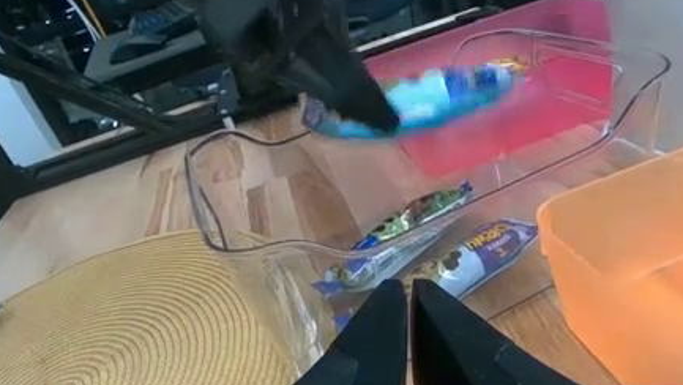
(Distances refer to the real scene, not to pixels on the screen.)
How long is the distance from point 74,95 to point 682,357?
71.3cm

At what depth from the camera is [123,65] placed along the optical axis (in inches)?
40.96

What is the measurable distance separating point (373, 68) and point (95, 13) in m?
3.489

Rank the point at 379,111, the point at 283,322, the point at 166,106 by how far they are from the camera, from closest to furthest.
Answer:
1. the point at 379,111
2. the point at 283,322
3. the point at 166,106

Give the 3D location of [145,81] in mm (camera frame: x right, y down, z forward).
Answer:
(-394, -224, 1050)

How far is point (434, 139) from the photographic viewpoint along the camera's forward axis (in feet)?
1.449

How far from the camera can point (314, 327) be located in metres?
0.321

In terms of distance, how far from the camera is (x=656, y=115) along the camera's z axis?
33.7 centimetres

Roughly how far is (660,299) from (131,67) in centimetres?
101.5

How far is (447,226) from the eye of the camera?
1.160 feet

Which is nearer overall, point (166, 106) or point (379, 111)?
point (379, 111)

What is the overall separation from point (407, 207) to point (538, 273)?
0.099 meters

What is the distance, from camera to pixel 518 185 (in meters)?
0.394

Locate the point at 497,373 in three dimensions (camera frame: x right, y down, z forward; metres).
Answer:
(0.020, 0.023, 0.064)

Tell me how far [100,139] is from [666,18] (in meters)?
0.742

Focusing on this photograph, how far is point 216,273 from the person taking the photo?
41.3 cm

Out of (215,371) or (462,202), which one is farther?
(462,202)

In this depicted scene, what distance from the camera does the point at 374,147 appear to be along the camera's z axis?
21.10 inches

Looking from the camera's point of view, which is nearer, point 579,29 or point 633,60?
point 633,60

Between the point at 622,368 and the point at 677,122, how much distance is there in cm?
18.4

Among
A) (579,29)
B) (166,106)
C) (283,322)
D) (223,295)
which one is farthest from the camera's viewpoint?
(166,106)

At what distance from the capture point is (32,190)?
2.383ft

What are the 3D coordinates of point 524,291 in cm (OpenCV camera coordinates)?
(10.9, 5.8, 30.0)
